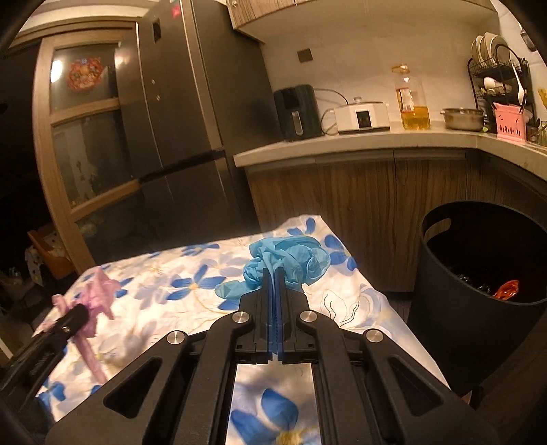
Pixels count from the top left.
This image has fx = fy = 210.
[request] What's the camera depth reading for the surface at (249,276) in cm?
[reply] 13.3 centimetres.
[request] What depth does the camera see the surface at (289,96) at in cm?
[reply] 95.4 centimetres.
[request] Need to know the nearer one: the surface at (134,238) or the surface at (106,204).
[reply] The surface at (106,204).
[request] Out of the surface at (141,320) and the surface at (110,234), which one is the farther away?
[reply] The surface at (110,234).
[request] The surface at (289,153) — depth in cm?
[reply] 76.5 centimetres.
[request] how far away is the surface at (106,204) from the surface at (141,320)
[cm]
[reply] 110.2 centimetres.
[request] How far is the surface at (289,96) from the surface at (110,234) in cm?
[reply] 130.9 centimetres.
